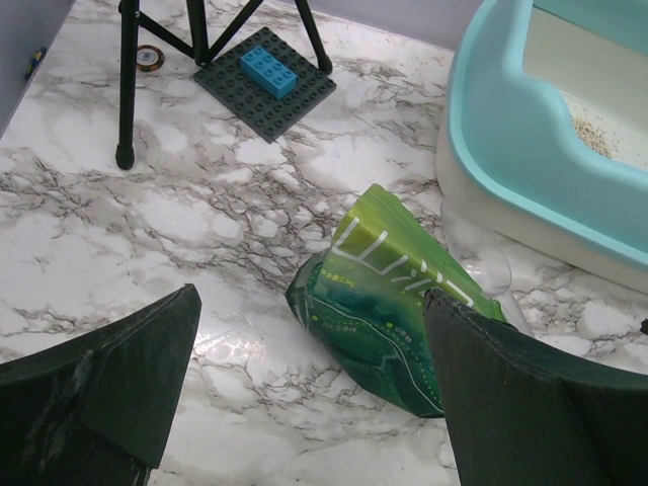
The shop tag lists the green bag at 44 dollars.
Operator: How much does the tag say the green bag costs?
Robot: The tag says the green bag costs 44 dollars.
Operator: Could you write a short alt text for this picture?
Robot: A gripper reaches toward a green bag on a marble-patterned floor beside a teal-rimmed tub.
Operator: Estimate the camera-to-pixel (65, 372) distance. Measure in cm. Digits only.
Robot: 7.4
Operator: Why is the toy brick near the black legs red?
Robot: It's actually blue, not red.
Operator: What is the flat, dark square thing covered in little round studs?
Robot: A toy brick baseplate.
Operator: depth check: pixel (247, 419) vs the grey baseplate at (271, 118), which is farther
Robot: grey baseplate at (271, 118)
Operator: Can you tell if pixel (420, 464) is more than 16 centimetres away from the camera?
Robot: yes
